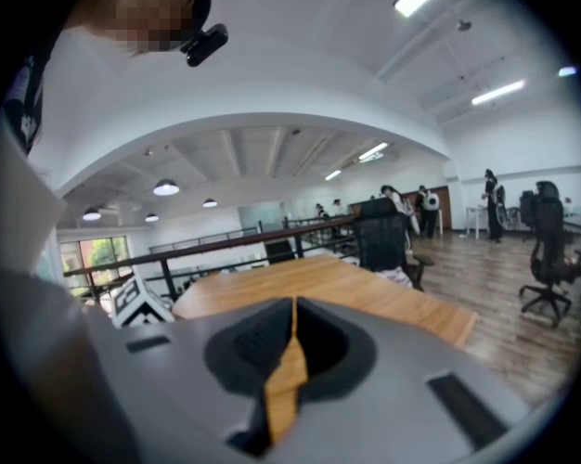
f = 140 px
Tell me how far into the scene the spot at pixel (342, 144) sits, measured from the camera. Give it in m.
4.14m

Depth of the spot at pixel (226, 161) from the viewer? Give it in m.
4.69m

Which one is closer to the lens, the spot at pixel (418, 287) or the spot at pixel (174, 151), in this image?
The spot at pixel (418, 287)

